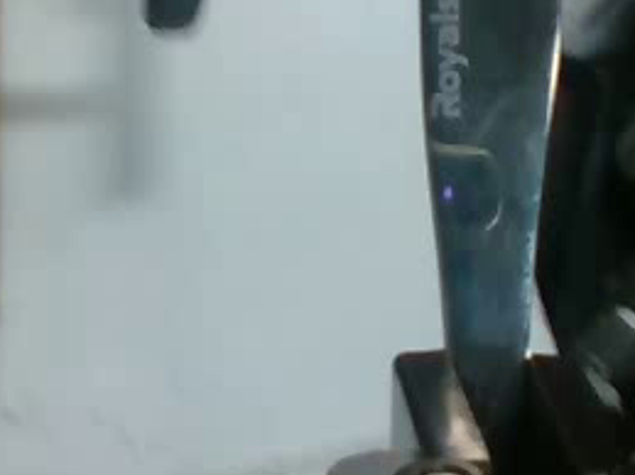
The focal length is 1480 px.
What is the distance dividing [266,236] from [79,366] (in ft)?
0.205

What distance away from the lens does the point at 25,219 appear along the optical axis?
40.6 cm

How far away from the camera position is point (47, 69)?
1.363 ft

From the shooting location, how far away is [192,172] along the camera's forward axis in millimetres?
414

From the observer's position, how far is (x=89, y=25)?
1.375 ft

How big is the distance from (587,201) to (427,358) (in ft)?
2.221

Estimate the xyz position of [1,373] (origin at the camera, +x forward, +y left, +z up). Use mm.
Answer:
(397, 85, -37)

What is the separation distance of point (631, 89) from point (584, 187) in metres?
0.065

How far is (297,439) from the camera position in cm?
40.3

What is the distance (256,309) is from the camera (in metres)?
0.409

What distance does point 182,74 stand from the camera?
1.376 feet

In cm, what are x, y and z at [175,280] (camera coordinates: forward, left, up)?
(40.8, 3.9, -1.2)

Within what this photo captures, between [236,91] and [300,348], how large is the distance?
76 millimetres

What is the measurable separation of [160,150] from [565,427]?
0.889ft

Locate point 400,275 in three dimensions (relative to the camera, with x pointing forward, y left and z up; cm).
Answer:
(41.5, -2.3, -1.1)

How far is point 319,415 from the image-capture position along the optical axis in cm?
40.5

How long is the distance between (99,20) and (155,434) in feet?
0.390

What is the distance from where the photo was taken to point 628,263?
729 millimetres
